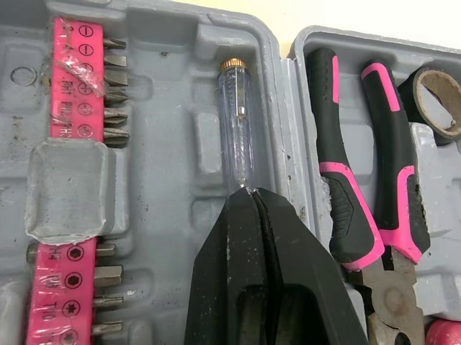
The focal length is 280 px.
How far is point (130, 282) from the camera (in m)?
0.09
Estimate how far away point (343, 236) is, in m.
0.11
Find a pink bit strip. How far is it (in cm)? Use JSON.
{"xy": [327, 167], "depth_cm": 11.7}
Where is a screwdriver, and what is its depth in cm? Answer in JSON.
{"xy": [356, 244], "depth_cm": 11.0}
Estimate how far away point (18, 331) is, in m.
0.08
